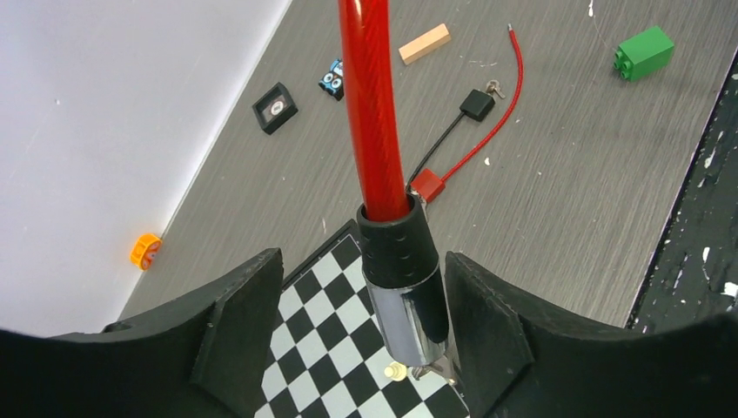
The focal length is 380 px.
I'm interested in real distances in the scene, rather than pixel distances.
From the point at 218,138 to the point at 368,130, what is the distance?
0.710m

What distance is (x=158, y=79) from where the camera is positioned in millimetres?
639

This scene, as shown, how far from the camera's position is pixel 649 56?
1.270 ft

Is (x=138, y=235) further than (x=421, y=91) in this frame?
Yes

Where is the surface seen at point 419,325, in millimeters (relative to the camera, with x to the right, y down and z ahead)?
(15, 34, 112)

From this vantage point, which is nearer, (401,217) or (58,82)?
(401,217)

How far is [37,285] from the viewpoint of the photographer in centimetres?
59.8

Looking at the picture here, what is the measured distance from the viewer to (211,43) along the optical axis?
0.689 metres

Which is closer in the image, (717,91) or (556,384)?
(556,384)

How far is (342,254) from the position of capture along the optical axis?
49.6cm

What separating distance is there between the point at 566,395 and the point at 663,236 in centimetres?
39.8

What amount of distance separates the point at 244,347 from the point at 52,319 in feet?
2.445

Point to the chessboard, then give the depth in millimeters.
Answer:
(323, 349), 466 millimeters

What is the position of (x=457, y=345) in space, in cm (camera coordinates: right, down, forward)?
(2.9, 4.5, 12.5)

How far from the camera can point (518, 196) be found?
0.436 metres

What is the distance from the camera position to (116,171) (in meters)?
0.634

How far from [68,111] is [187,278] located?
31.2cm

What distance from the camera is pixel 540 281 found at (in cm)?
39.9
